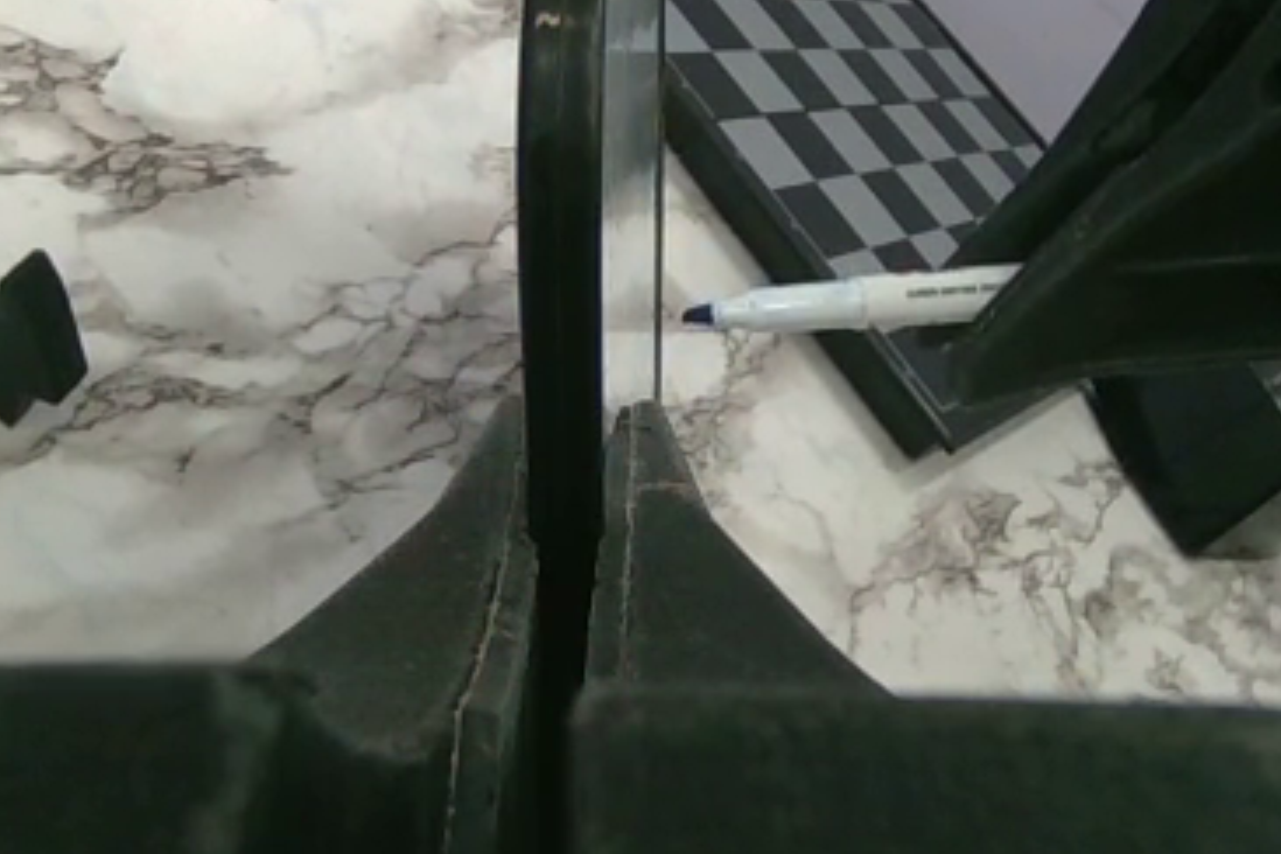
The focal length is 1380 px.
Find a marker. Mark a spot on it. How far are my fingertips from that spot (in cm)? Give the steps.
Where the fingertips would meet: pixel (587, 437), depth ~ 14.9 cm
Marker: pixel (897, 299), depth ~ 25.2 cm
Ahead = object depth - fingertip depth = 25.2 - 14.9 = 10.3 cm
Right of the fingertips ~ 5.2 cm
Down from the fingertips ~ -1.2 cm
Distance = sqrt(ahead**2 + right**2 + down**2) = sqrt(10.3**2 + 5.2**2 + (-1.2)**2) = 11.6 cm
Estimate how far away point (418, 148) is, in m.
0.449
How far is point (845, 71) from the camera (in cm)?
65.7
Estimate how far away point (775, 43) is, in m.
0.629
